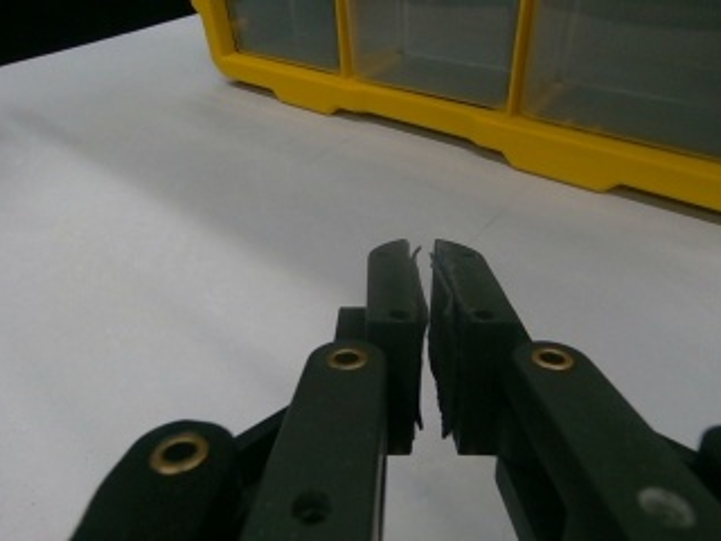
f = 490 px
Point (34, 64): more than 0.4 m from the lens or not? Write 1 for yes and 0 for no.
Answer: 1
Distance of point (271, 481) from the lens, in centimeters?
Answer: Looks like 5.2 cm.
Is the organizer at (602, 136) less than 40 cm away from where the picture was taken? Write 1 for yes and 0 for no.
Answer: 1
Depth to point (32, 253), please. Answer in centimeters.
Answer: Depth: 23.9 cm.
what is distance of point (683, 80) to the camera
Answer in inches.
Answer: 8.1 in from the camera.
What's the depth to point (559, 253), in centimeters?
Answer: Approximately 21.2 cm.
